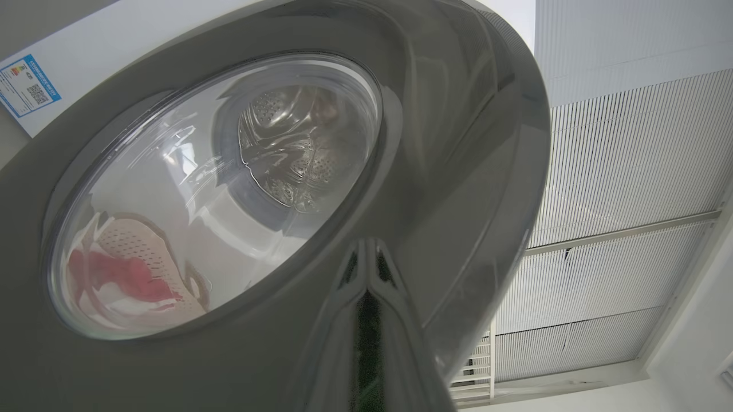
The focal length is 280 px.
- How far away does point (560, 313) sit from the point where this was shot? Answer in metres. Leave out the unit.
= 2.04
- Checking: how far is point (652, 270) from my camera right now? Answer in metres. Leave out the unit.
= 1.80
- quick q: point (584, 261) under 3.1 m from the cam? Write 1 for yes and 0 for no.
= 1
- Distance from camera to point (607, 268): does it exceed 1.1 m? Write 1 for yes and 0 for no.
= 1
